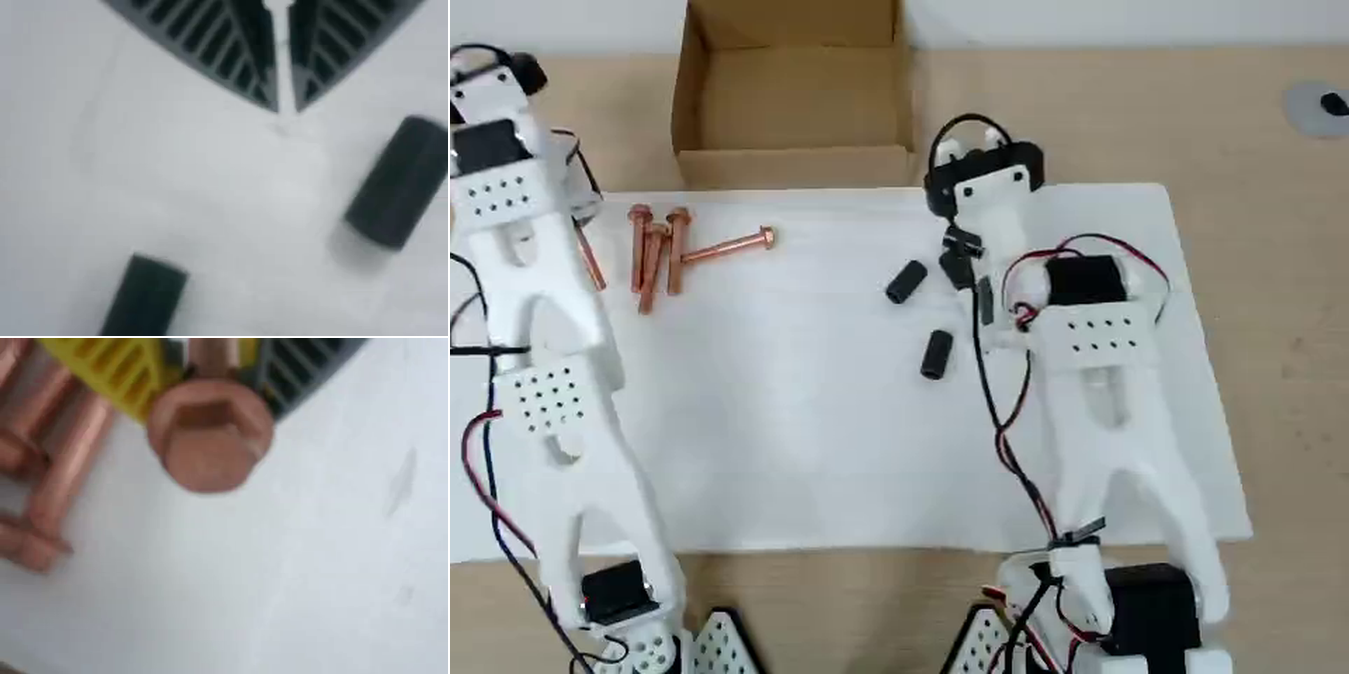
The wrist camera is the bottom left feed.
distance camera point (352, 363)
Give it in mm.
154 millimeters
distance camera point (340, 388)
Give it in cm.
16 centimeters
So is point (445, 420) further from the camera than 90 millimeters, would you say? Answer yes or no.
Yes
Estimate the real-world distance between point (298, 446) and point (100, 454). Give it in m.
0.10 meters
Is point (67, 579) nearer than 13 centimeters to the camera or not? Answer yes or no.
No
